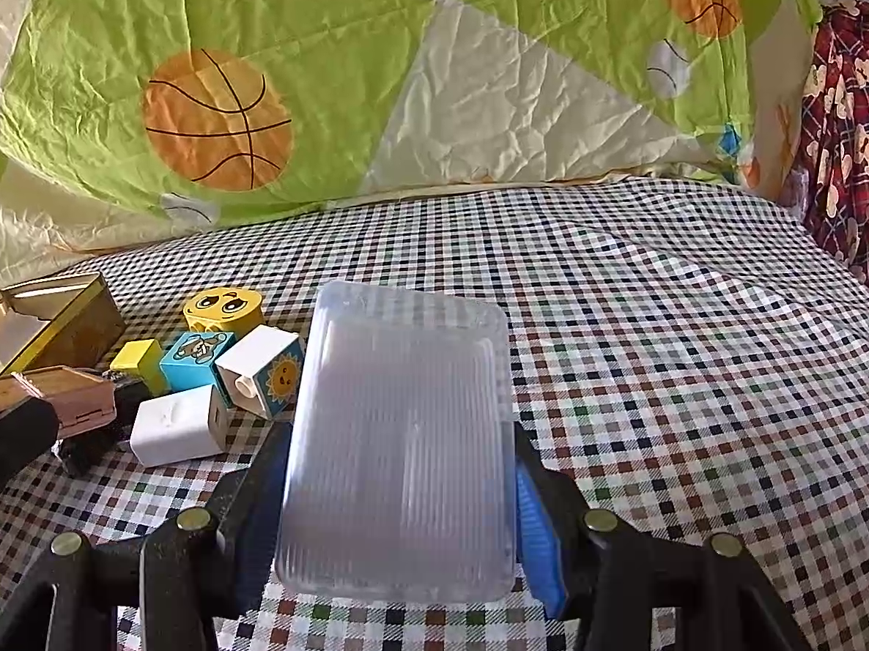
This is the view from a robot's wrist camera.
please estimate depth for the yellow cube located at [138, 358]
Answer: roughly 23.9 centimeters
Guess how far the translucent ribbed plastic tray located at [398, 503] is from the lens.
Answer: roughly 9.1 centimeters
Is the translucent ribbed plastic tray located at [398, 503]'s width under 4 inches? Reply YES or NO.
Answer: YES
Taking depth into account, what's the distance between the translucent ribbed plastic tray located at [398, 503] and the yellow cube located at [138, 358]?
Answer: roughly 21.4 centimeters
